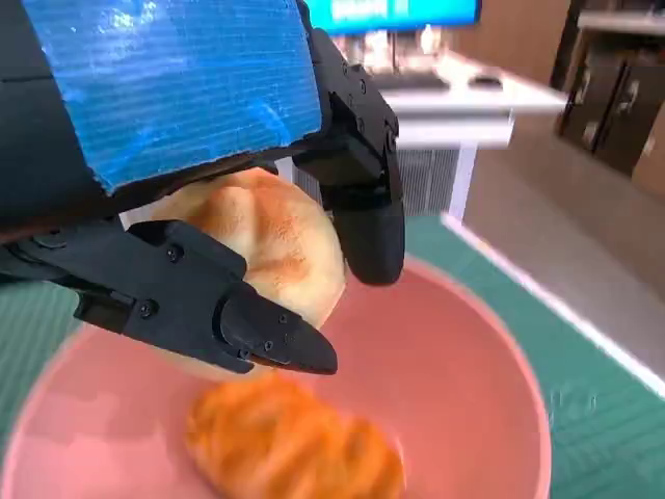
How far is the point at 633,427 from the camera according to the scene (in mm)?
251

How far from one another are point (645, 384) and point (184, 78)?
346 mm

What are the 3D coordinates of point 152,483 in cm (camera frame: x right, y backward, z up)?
(-8.0, -18.0, -10.3)

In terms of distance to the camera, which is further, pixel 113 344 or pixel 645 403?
pixel 645 403

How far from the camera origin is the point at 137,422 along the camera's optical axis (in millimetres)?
190

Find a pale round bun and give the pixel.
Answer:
[273, 254]

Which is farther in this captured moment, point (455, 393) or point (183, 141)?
point (455, 393)

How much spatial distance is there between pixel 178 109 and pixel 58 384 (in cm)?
15.1

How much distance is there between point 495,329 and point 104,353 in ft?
0.59

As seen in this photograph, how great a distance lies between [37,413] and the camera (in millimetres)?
152

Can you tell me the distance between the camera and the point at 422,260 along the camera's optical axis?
0.41 m

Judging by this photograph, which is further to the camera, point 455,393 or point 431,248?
point 431,248

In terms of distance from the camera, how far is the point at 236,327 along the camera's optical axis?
91 mm

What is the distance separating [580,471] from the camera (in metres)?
0.23

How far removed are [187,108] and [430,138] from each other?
0.83 m

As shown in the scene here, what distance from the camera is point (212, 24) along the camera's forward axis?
64 millimetres

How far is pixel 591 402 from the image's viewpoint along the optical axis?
10.47 inches

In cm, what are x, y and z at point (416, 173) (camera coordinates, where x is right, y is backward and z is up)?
(20.8, -99.8, 19.3)
